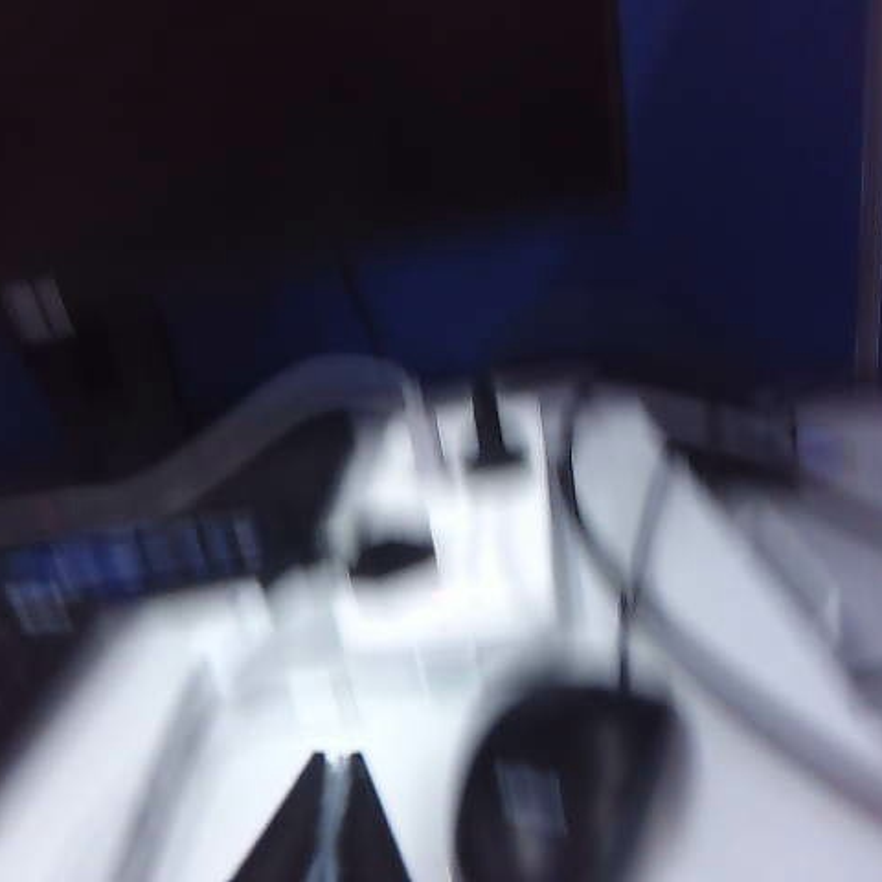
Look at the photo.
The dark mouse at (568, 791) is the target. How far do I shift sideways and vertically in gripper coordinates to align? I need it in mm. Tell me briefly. It's 52 millimeters to the right and 134 millimeters down.
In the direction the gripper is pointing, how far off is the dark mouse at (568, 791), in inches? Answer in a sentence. Counting only the direction the gripper points, the dark mouse at (568, 791) is ahead of the jaw tips by 3.7 inches.
